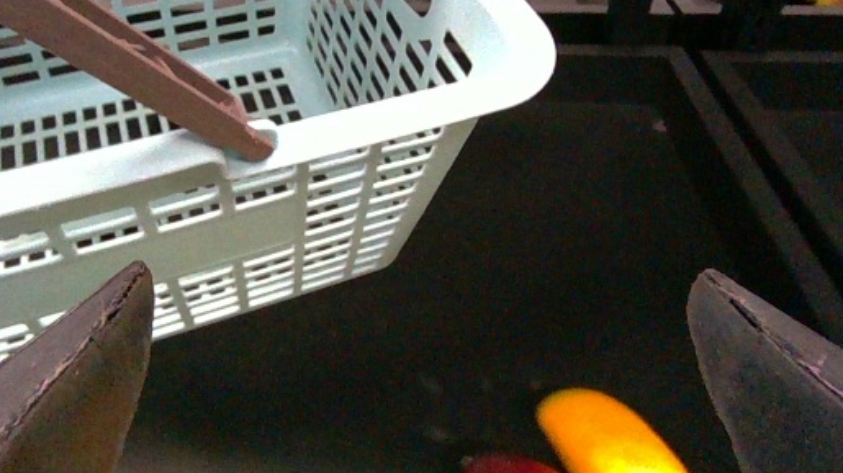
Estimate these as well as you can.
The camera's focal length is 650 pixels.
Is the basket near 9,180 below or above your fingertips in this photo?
above
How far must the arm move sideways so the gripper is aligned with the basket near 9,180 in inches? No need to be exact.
4 inches left
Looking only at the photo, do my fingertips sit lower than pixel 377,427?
no
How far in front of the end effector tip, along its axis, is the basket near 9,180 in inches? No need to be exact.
3 inches
